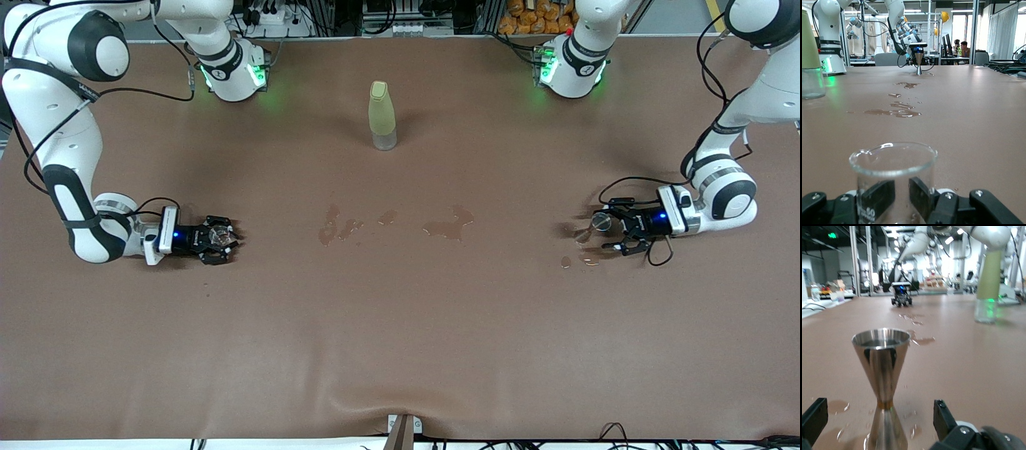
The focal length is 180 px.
What's the left-right, up-down, front-back correction to get the jaws on the upright jigger at pixel column 881, row 366 in millimetres?
To get to the upright jigger at pixel column 881, row 366: 2mm right, 44mm up and 23mm back.
